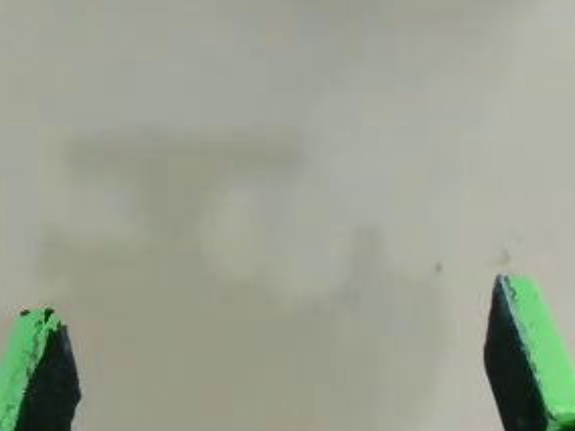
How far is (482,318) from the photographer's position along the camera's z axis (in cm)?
26.9

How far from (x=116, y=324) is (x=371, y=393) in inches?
3.71

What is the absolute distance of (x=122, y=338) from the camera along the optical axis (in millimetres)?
252

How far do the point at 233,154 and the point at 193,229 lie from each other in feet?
0.10

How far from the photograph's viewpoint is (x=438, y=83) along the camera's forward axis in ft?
0.89

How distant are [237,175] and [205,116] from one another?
2.4 cm

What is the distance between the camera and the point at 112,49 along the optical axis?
10.14 inches

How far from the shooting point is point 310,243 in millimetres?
262

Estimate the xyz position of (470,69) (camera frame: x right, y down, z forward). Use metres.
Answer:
(0.071, -0.054, 0.274)

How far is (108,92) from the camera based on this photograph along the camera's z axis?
256mm

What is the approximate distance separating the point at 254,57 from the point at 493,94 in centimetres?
9.3

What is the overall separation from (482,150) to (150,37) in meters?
0.13

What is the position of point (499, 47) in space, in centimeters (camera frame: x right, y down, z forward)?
(8.4, -6.4, 27.7)

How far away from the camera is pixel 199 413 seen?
0.25m

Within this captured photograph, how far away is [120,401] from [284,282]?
7.2cm

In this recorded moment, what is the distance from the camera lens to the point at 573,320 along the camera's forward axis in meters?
0.27

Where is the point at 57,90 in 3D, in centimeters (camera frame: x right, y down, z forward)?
(-8.2, -4.5, 25.4)

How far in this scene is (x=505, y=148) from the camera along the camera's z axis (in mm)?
274
